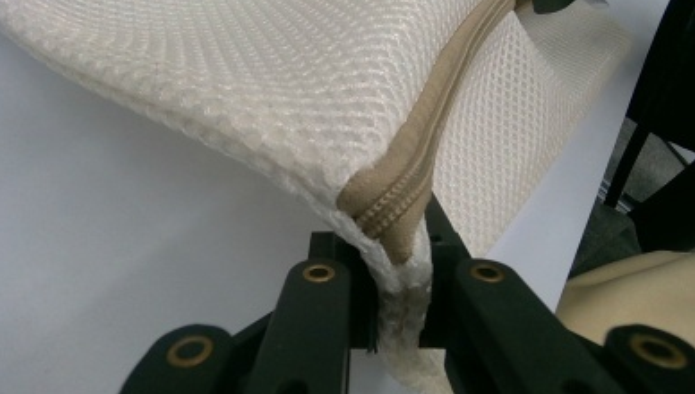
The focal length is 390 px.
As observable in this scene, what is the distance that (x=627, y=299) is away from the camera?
208 millimetres

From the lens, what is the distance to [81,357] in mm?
91

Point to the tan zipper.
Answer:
(445,110)

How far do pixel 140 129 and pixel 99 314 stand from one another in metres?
0.06

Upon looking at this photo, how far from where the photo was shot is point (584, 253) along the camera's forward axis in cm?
25.9

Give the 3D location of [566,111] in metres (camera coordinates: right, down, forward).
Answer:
(0.106, -0.041, 0.189)

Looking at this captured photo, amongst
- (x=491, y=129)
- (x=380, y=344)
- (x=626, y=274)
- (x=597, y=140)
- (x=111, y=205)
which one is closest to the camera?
(x=380, y=344)

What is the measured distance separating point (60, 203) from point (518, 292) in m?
0.12

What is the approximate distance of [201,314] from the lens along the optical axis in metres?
0.10

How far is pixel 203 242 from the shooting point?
0.371 ft

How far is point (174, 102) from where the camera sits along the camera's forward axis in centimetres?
8.0

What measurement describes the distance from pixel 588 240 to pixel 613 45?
12.5 cm

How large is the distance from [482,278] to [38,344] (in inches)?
3.94

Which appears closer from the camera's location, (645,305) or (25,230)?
(25,230)

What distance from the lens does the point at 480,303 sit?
6.2cm

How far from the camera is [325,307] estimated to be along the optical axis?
61 millimetres

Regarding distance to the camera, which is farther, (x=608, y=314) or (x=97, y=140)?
(x=608, y=314)

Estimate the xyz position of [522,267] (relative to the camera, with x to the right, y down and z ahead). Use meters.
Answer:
(0.061, 0.025, 0.137)
